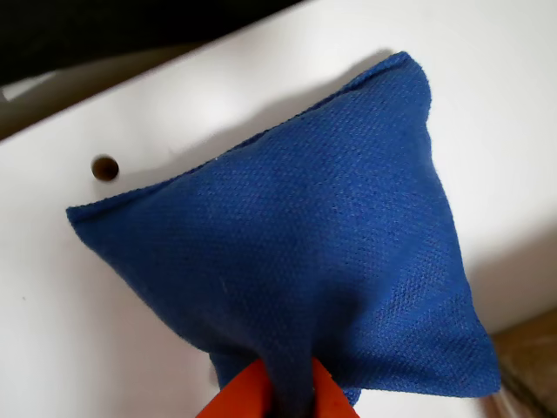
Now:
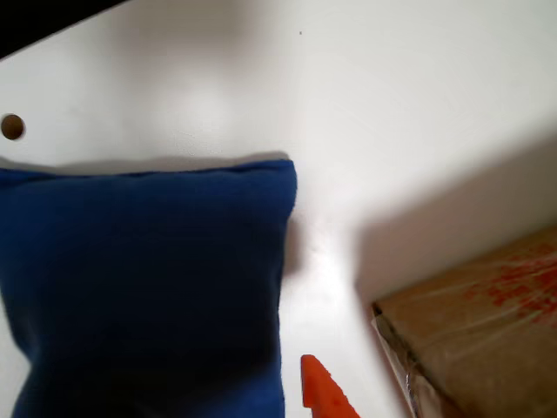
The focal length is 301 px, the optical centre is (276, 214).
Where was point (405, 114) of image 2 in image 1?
[521, 141]
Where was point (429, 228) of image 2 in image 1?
[538, 263]
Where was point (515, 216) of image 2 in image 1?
out of view
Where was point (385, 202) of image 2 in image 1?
[494, 237]
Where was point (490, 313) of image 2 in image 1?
out of view
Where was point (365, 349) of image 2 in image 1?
hidden
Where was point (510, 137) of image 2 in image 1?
out of view
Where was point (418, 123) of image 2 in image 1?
[534, 150]
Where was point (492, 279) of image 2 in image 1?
out of view
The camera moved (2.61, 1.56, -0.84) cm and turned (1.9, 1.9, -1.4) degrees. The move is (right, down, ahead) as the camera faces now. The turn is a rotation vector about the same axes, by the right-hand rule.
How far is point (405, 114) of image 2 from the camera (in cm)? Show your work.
Match in image 1: (521, 141)
Lens distortion: small
With the camera's turn undone = (521, 141) rotated by (-1.9, -1.9, 1.4) degrees = (505, 159)
Parallax in x = 505 - 405 = 100 px
Pixels from centre = 505 - 276 = 229 px
Depth = (focal length × move right - pixels from centre × move ahead) / parallax = (301 × 2.61 - 229 × (-0.84)) / 100 = (785.61 - (-192.36)) / 100 = 977.97 / 100 = 9.8 cm
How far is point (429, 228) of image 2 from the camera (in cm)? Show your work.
Match in image 1: (538, 263)
Lens distortion: small
With the camera's turn undone = (538, 263) rotated by (-1.9, -1.9, 1.4) degrees = (521, 278)
Parallax in x = 521 - 429 = 92 px
Pixels from centre = 521 - 276 = 245 px
Depth = (focal length × move right - pixels from centre × move ahead) / parallax = (301 × 2.61 - 245 × (-0.84)) / 92 = (785.61 - (-205.8)) / 92 = 991.41 / 92 = 10.8 cm
